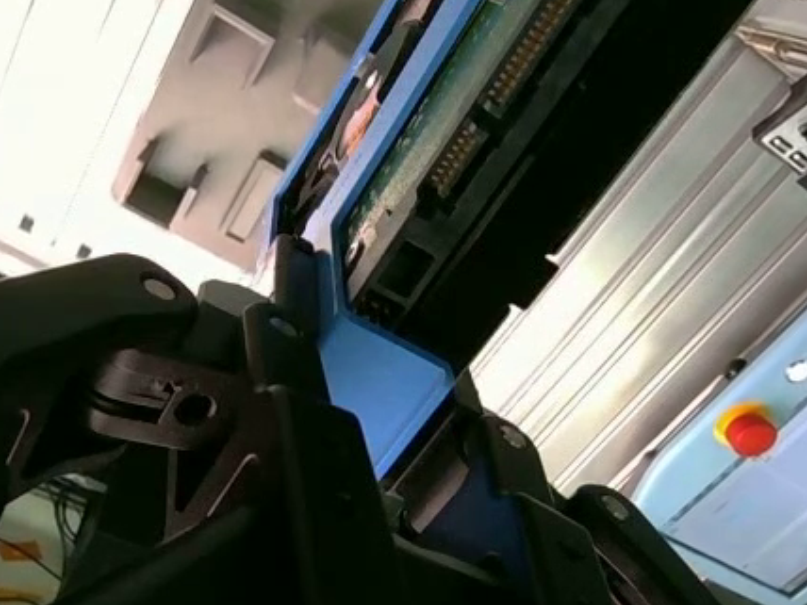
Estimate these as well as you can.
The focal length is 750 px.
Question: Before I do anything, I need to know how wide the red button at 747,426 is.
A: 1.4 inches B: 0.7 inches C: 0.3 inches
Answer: A

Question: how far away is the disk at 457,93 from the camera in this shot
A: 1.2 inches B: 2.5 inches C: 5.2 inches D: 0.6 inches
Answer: C

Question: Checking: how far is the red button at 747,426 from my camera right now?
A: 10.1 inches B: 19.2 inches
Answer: B

